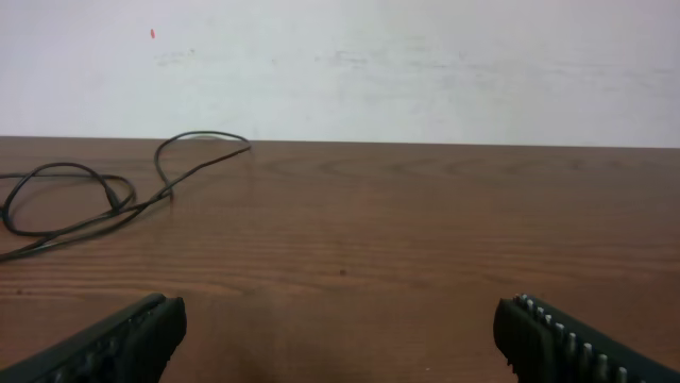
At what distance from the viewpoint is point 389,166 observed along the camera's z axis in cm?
55.5

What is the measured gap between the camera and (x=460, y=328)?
0.298 m

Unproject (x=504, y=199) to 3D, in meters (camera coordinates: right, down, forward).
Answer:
(0.230, 0.011, 0.491)

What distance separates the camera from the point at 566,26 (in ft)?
1.858

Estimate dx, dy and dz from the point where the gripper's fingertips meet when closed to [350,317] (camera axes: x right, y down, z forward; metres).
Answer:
(0.007, 0.075, 0.204)

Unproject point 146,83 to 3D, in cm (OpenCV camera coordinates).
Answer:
(-31.2, -17.2, 54.3)

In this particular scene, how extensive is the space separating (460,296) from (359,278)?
3.86 inches

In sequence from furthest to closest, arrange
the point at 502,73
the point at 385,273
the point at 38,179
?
1. the point at 502,73
2. the point at 38,179
3. the point at 385,273

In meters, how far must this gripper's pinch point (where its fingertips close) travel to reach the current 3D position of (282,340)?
0.205

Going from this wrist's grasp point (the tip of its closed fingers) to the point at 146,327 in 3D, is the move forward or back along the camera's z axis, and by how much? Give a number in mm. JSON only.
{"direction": "back", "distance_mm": 19}

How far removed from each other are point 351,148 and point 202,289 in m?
0.365

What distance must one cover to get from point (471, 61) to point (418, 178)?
22.8 cm

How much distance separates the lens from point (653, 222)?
466 mm

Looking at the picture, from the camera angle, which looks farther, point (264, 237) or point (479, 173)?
point (479, 173)

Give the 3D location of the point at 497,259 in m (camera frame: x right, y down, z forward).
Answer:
(0.171, 0.074, 0.380)

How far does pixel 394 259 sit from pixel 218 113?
1.290 feet

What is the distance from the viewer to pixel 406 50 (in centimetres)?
55.9

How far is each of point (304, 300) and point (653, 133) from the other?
2.612 ft

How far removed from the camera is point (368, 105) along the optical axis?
598mm

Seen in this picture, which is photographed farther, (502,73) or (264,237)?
(502,73)

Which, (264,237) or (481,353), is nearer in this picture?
(481,353)

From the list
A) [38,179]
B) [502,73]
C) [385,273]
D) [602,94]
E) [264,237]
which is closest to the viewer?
[385,273]

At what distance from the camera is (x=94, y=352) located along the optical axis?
63 mm

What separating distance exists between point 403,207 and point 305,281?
179mm

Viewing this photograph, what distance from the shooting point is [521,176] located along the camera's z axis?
55.8 cm

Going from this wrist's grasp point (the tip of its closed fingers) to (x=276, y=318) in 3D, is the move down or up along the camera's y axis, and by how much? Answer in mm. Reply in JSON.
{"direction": "down", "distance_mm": 74}

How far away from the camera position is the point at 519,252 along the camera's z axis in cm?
39.2
